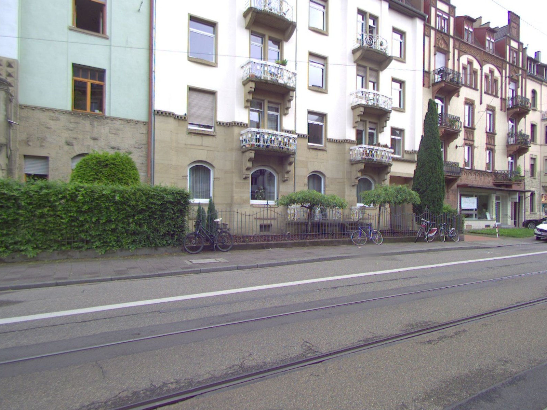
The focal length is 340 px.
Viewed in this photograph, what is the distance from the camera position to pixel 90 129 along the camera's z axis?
48.3 ft

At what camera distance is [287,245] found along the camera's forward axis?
1258cm

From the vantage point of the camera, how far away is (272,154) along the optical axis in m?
19.0

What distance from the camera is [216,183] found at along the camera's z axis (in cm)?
1778

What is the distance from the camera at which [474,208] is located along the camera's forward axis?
29814 millimetres

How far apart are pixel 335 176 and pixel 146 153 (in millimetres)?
11630

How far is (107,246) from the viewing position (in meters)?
9.70

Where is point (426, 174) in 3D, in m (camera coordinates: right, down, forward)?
(8.23, -1.58, 18.05)

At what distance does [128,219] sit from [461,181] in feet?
88.0

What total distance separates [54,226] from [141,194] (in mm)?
2344

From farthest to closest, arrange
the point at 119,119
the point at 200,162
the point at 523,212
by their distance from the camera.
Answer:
the point at 523,212 → the point at 200,162 → the point at 119,119

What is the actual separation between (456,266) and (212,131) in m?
12.9

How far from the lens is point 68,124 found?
14326mm

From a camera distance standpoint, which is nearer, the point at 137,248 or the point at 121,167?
the point at 137,248

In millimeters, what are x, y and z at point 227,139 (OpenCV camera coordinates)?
(-2463, -3357, 17910)

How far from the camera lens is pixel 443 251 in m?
12.6

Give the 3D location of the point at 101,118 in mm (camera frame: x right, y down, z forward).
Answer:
(-7596, -3665, 14970)

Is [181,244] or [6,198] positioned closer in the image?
[6,198]

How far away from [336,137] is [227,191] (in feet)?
27.2

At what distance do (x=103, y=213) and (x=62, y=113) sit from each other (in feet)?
23.7

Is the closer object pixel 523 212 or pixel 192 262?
pixel 192 262

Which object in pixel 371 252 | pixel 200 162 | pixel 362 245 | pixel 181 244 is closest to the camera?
pixel 181 244

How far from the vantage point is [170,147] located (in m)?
16.4
